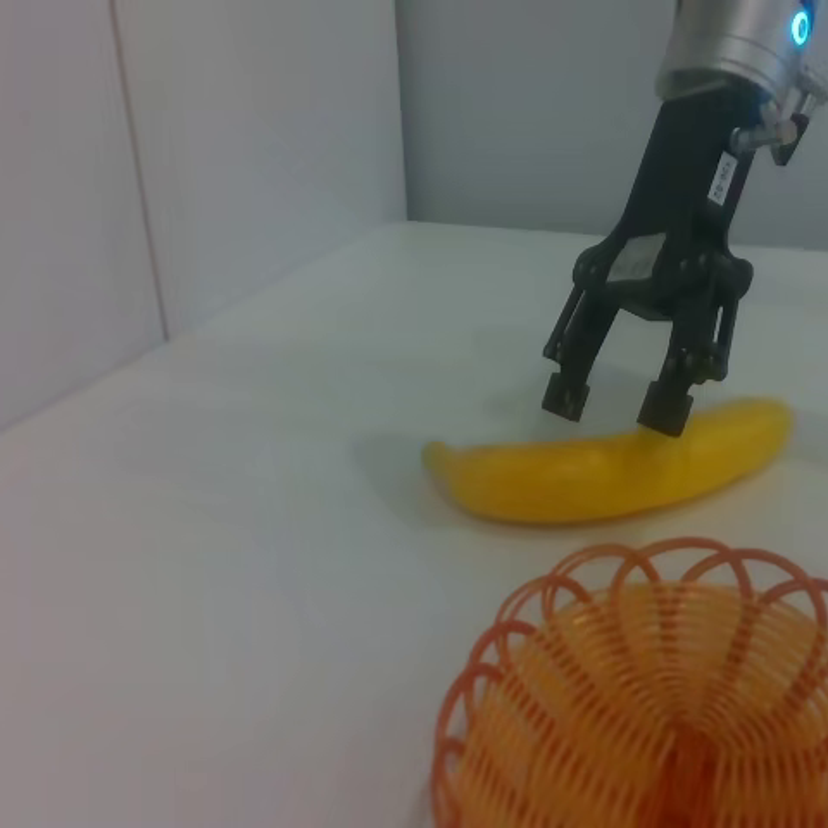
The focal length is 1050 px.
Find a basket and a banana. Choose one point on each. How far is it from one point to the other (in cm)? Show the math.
Basket: at (680, 690), depth ≈ 33.9 cm
Banana: at (611, 476), depth ≈ 46.1 cm
Gap in the image plane ≈ 6.2 cm
Depth gap = 46.1 − 33.9 = 12.2 cm
Distance = √(gap in the image plane² + depth gap²) = √(6.2² + 12.2²) = 13.7 cm
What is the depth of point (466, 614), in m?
0.413
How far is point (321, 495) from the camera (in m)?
0.504
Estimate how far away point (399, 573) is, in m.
0.440
